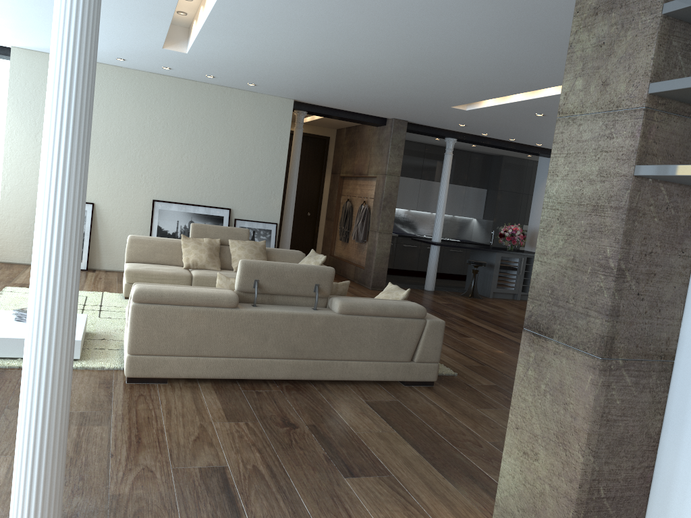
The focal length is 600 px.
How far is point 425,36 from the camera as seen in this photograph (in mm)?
5211

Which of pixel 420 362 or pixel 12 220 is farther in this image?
pixel 12 220

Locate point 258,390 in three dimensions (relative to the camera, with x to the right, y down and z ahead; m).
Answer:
(-0.66, 0.99, 4.52)

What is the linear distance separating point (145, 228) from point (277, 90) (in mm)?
2884

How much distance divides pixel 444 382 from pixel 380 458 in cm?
192

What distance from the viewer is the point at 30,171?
8.46m

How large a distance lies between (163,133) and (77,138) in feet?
23.4

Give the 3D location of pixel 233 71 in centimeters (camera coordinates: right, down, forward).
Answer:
(-148, -248, 791)

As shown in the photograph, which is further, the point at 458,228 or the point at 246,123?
the point at 458,228

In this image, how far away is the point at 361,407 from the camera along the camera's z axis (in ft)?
14.5

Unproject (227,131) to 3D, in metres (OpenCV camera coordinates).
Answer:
(-1.84, -1.99, 9.32)

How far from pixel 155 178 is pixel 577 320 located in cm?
770

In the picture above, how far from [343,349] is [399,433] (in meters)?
1.00

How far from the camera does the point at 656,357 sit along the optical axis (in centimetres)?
252

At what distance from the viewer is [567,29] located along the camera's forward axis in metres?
4.53

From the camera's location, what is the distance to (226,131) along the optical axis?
932cm

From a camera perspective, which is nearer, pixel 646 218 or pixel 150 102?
pixel 646 218

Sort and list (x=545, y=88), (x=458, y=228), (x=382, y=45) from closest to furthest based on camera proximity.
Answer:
1. (x=382, y=45)
2. (x=545, y=88)
3. (x=458, y=228)

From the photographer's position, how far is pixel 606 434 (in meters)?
2.48

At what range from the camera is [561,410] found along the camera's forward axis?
259 centimetres

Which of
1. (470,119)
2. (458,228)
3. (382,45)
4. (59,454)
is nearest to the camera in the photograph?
(59,454)

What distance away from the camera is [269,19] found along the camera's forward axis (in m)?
5.31

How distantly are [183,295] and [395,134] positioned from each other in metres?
6.74
